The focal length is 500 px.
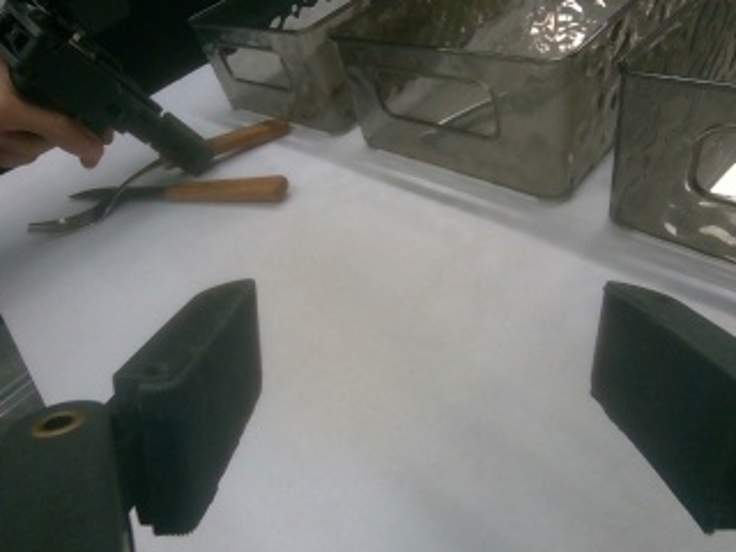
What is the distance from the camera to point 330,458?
0.624 feet

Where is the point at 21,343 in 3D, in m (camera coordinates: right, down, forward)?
(-0.197, 0.039, 0.289)

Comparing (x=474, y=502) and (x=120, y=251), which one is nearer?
(x=474, y=502)

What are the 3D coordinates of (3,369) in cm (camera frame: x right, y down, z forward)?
(-92.3, 23.6, 128.2)

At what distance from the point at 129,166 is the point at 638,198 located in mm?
379

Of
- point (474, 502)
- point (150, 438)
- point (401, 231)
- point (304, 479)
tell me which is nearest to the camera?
point (150, 438)

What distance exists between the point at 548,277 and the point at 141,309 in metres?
0.217

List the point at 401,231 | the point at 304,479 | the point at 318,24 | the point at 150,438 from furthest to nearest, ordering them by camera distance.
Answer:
the point at 318,24 > the point at 401,231 > the point at 304,479 > the point at 150,438

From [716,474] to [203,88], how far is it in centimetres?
53.1

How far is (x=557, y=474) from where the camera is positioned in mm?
164

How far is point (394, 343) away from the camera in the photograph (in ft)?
0.724

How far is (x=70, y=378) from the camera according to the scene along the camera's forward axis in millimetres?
259

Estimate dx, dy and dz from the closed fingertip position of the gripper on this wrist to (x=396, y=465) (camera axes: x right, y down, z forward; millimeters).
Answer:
(-1, 62, 69)

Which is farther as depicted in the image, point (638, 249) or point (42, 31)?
point (42, 31)

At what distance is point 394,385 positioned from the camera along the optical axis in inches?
8.09

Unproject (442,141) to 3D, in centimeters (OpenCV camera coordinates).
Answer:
(4.3, -7.6, 28.2)

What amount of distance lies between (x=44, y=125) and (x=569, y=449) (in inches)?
13.25

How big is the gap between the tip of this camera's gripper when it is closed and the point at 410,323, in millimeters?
116

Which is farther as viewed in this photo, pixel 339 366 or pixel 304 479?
pixel 339 366

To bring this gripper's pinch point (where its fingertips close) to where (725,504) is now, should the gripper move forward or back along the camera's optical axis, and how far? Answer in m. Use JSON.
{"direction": "back", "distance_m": 0.044}

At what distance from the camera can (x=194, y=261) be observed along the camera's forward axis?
0.302 m

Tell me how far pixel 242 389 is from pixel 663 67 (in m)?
0.221

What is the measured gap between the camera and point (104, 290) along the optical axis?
0.304m

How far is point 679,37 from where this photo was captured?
0.694 feet

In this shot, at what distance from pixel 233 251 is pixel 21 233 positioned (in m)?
0.201

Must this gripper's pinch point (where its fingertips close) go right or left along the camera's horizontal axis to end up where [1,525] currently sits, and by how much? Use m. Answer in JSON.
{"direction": "left", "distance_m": 0.047}

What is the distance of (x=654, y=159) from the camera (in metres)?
0.196
